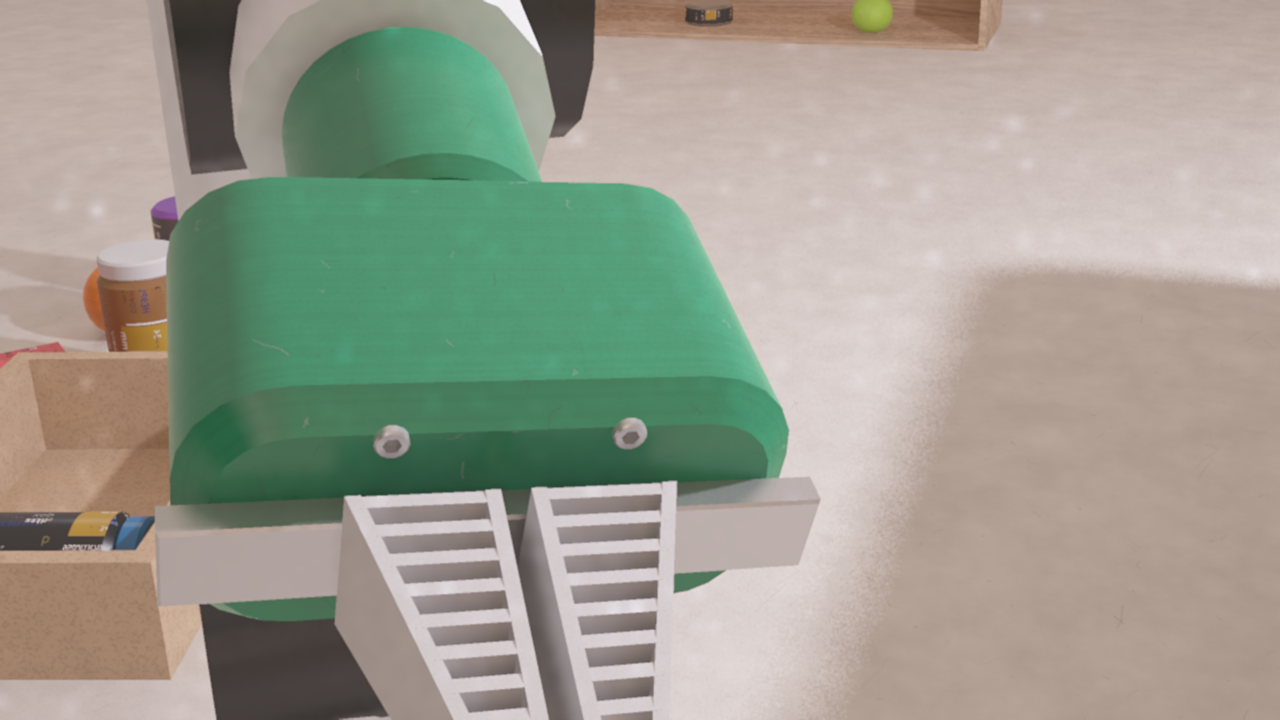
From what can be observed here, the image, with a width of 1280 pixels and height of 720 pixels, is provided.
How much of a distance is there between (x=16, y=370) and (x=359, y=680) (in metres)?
0.590

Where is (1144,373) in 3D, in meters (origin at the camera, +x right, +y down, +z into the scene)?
(0.403, 0.011, 1.190)

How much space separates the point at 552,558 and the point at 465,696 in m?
0.024

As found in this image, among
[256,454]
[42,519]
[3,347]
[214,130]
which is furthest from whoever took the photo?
[3,347]

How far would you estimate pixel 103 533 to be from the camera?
33.67 inches

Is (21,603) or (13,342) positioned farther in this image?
(13,342)

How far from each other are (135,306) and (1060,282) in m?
0.819

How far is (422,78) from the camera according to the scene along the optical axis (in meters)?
0.273

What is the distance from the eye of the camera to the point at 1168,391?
1.157 metres

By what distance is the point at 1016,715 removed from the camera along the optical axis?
78.1 cm

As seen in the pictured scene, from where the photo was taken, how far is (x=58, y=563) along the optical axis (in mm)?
801

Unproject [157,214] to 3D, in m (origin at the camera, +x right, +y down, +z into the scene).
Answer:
(-0.403, -0.121, 1.243)

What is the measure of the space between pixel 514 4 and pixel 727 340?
0.386 feet

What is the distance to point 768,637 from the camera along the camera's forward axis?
2.800ft

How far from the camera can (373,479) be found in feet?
0.682

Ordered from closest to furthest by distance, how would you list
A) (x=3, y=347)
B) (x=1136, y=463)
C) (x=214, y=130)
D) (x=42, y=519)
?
(x=214, y=130) < (x=42, y=519) < (x=1136, y=463) < (x=3, y=347)

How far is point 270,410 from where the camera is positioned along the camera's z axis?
19.9cm

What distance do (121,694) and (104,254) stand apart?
458 millimetres

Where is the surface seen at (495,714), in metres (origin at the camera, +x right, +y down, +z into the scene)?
(-0.018, 0.043, 0.182)

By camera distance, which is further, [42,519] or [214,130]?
[42,519]

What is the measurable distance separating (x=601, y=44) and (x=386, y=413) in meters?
2.389

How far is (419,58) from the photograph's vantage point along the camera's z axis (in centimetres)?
27.9

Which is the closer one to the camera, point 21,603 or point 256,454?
point 256,454
